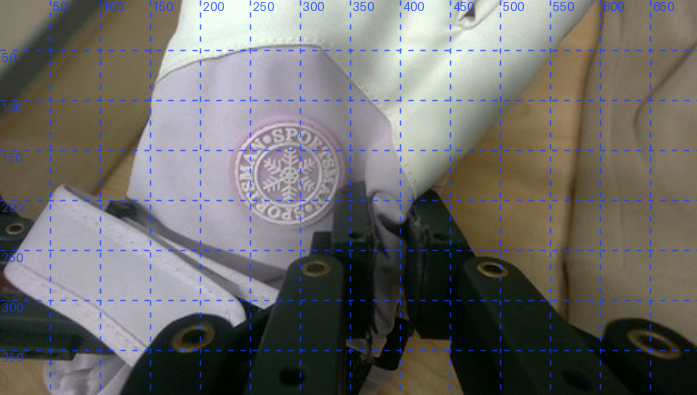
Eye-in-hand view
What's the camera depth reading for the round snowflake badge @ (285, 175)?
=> 93 millimetres
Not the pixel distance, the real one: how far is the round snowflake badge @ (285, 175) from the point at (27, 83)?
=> 208 millimetres
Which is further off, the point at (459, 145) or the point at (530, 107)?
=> the point at (530, 107)
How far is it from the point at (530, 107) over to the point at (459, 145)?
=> 115 millimetres
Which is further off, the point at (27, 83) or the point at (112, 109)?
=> the point at (112, 109)
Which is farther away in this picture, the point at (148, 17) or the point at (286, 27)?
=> the point at (148, 17)
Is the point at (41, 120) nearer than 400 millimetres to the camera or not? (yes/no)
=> yes
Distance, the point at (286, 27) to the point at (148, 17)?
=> 218 millimetres
